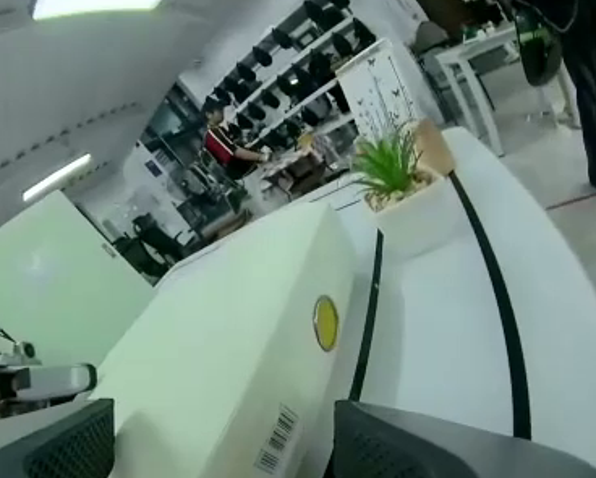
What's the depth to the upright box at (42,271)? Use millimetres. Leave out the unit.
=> 262
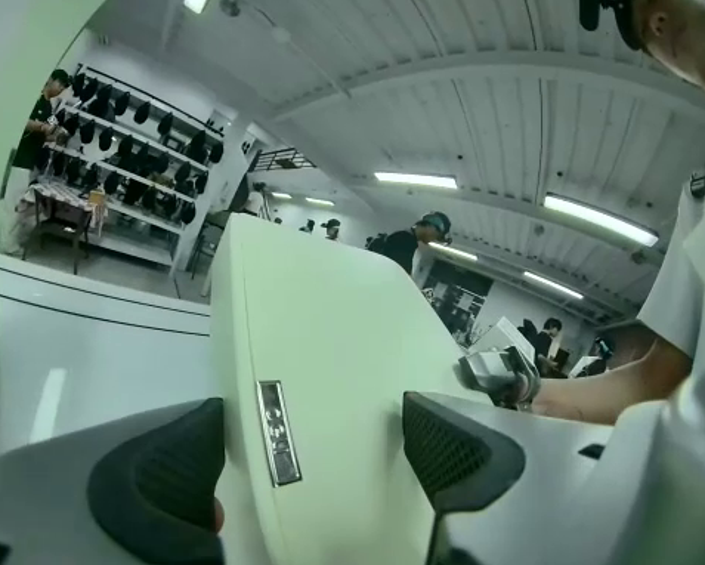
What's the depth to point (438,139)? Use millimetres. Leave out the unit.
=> 2443
